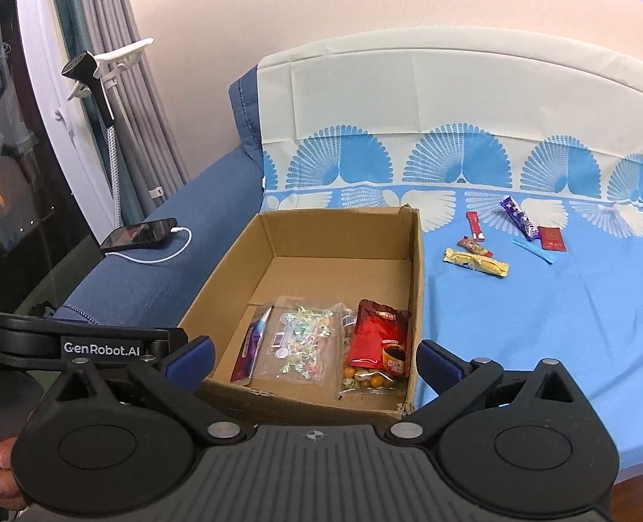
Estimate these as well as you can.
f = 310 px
How far is the red stick near <475, 226> from where the picture was taken?
59.6 cm
From the camera, how far is the black phone near <138, 234>?
49.4 cm
Taking the red pouch near <380, 338> as the closer one, how much farther is the open cardboard box near <339, 226>?
15.6 cm
Estimate the distance from the camera to the red packet near <550, 238>.
50.9 cm
Along the viewing direction, how far away is the purple bar near <519, 218>?
54.7 cm
How far is the blue straw-like stick near <532, 249> from me, looking through this camera?
50.4 cm
